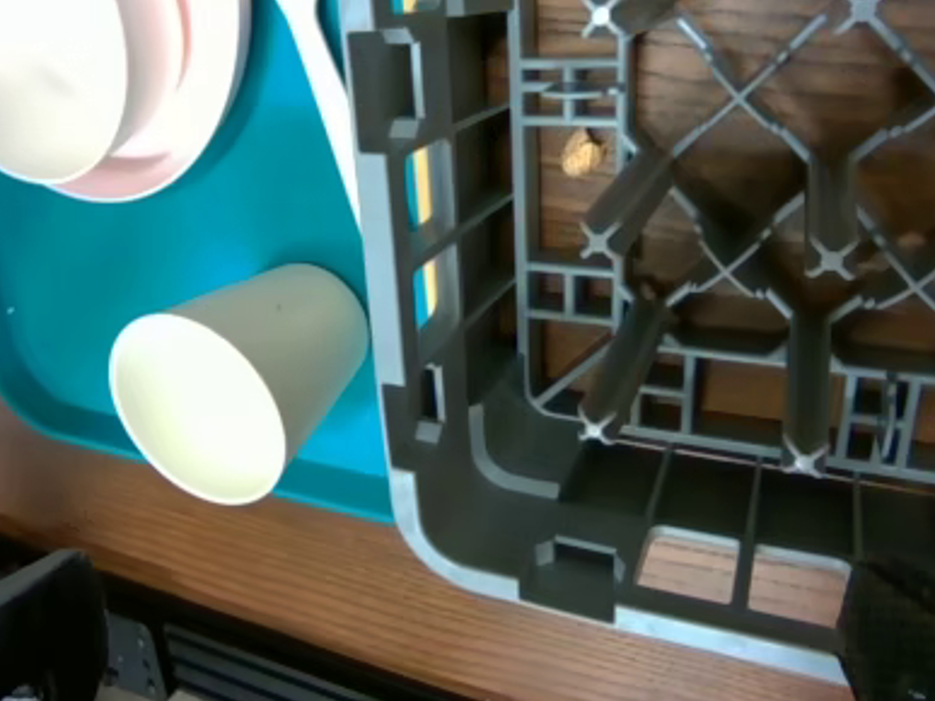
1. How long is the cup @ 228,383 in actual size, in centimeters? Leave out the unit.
9.8
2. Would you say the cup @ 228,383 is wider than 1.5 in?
Yes.
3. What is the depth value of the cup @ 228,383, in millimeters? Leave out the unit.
270
